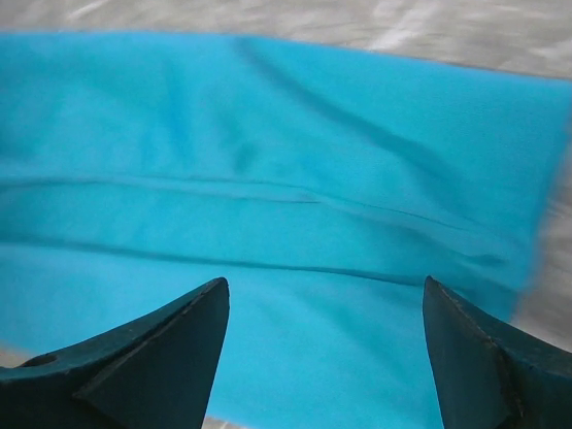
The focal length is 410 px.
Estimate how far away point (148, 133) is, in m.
0.250
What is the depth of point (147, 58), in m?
0.241
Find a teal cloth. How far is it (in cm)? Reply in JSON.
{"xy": [322, 177], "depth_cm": 22.1}
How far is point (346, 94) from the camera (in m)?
0.209
